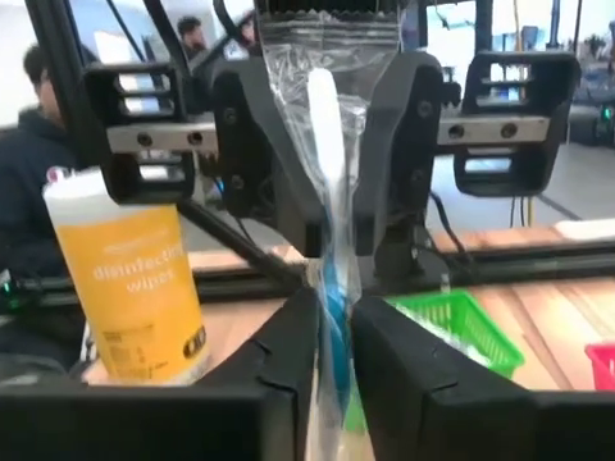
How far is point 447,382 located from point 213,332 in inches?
18.50

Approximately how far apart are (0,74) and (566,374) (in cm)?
354.7

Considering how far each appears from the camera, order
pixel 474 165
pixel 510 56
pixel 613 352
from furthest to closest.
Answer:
pixel 613 352 → pixel 474 165 → pixel 510 56

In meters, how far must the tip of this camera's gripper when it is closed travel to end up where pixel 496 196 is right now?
0.098

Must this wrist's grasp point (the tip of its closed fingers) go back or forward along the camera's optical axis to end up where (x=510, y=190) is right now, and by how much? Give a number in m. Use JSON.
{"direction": "forward", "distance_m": 0.065}

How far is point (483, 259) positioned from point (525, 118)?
1.441 ft

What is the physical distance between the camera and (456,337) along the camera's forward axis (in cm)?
40.5

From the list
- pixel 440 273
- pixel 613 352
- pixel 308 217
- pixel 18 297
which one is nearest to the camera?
pixel 308 217

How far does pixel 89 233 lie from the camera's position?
340mm

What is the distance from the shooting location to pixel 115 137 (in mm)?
166

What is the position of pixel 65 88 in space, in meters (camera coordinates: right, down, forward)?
(-0.269, -0.158, 0.457)

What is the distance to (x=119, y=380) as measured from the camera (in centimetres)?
39.8

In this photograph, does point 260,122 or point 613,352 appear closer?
point 260,122

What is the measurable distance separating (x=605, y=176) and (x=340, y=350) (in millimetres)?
4273

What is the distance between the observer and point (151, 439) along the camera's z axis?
0.034 meters

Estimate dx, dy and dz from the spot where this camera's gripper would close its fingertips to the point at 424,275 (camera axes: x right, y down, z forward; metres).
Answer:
(0.137, 0.037, 0.409)

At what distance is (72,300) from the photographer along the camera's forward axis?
1.892 feet

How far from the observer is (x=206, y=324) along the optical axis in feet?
1.696

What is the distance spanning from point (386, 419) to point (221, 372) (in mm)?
33

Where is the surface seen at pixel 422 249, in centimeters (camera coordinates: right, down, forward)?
(15.0, 2.4, 54.7)

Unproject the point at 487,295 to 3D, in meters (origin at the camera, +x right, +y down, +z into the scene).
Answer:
(0.217, 0.078, 0.504)

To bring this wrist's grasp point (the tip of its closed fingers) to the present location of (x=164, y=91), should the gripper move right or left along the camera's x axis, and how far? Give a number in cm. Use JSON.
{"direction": "left", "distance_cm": 6.7}

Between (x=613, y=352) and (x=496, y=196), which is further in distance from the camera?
(x=613, y=352)

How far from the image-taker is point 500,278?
1.724 feet

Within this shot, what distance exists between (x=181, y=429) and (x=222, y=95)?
0.425 ft

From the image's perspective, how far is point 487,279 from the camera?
52.6cm

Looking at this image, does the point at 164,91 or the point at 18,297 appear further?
the point at 18,297
